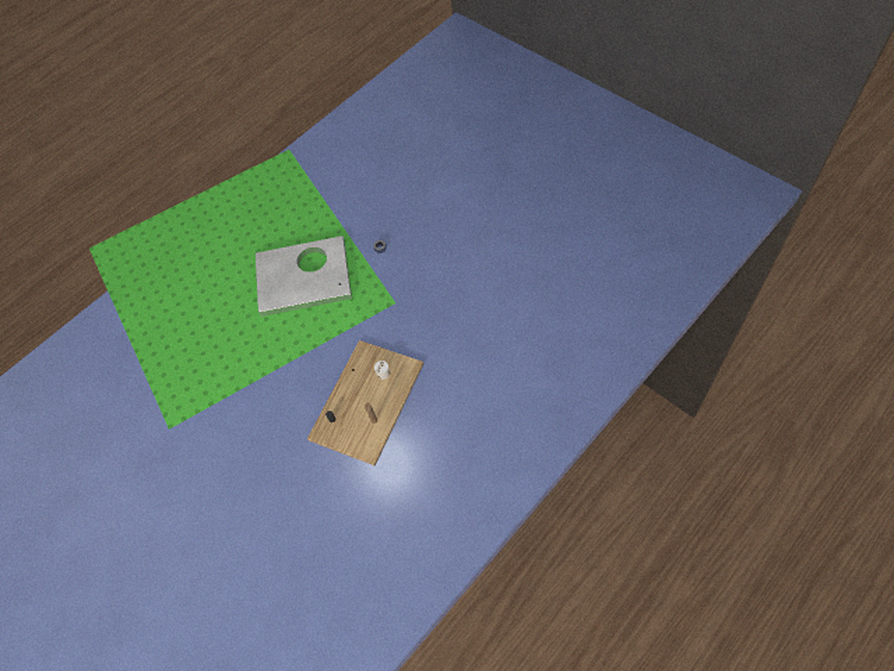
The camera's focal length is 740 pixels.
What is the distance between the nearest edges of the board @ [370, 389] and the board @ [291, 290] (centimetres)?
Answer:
8.4 centimetres
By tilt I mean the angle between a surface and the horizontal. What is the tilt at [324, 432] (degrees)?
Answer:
0 degrees
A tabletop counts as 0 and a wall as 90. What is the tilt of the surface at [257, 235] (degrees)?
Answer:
0 degrees
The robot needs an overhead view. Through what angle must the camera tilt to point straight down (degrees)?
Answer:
30 degrees
